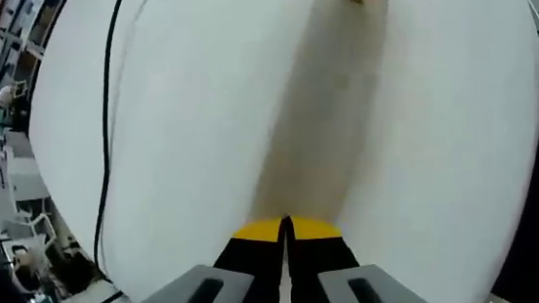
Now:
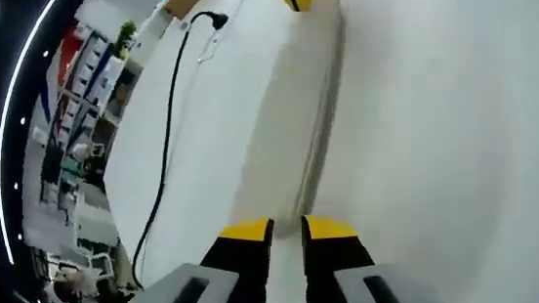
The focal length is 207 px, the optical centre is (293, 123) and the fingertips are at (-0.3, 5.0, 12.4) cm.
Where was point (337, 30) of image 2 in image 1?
[382, 28]
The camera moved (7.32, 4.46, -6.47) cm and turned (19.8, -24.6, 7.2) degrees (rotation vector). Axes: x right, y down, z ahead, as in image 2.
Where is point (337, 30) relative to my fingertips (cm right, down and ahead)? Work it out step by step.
In image 1: (382, 28)
Lens distortion: large, but it mostly cancels out here
With the camera's turn undone = (382, 28) rotated by (-19.8, 24.6, -7.2) degrees = (487, 72)
Disparity in x = 487 - 337 = 150 px
Pixels from centre = 487 - 293 = 194 px
Depth = (focal length · move right - pixels from centre · move ahead) / disparity = (207 · 7.32 - 194 · (-6.47)) / 150 = (1515.24 - (-1255.18)) / 150 = 2770.42 / 150 = 18.5 cm
Right of the camera ≈ 4.3 cm
Down from the camera ≈ -9.1 cm
From the fingertips = (right, down, depth) - fingertips = (4.3, -9.1, 18.5) - (-0.3, 5.0, 12.4) = (4.6, -14.1, 6.1) cm
Would the fingertips close on that exact spot? no
